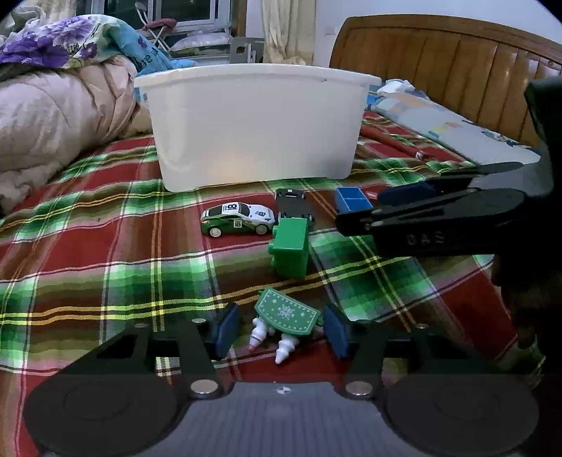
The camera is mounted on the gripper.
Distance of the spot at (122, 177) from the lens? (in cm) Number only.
31
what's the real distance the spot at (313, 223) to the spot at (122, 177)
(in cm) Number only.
28
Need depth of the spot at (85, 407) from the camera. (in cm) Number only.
4
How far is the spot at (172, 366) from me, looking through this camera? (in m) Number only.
0.13
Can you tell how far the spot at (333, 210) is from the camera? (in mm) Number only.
262
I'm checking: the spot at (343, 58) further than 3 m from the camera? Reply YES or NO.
NO
